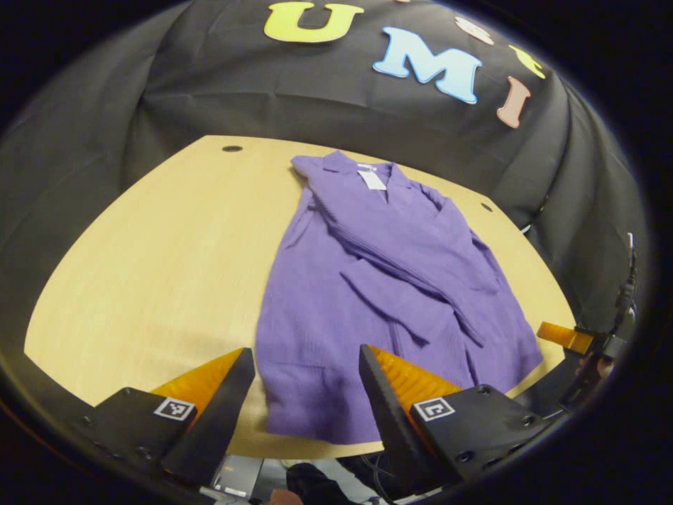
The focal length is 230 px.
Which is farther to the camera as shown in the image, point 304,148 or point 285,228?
point 304,148

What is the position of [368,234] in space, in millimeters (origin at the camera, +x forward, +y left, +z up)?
(319, -45, 29)

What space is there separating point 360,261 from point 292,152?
496 mm

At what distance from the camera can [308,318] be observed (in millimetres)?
223

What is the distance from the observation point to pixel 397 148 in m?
0.752

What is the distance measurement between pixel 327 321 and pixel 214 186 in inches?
14.31

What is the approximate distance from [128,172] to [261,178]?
35.82 inches

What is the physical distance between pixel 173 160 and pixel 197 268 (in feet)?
1.485

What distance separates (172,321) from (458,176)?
3.414 feet

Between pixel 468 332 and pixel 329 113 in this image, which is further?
pixel 329 113

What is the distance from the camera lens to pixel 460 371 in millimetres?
210

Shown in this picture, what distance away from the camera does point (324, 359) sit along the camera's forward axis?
0.193 meters

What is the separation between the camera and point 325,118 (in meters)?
0.674

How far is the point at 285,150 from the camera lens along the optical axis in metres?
0.616

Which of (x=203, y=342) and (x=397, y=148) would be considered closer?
(x=203, y=342)

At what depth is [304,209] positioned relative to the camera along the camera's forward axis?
35.9cm

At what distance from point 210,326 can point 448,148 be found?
3.143ft

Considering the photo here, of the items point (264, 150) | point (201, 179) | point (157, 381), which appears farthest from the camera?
point (264, 150)

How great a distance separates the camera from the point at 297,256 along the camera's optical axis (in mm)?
287

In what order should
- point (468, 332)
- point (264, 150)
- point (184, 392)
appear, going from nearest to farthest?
point (184, 392) < point (468, 332) < point (264, 150)

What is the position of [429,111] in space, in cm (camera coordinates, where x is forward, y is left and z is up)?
(62.8, -36.1, 57.7)

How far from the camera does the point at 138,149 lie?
0.664 meters

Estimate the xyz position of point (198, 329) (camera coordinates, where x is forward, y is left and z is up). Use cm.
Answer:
(18.8, 13.9, -9.1)
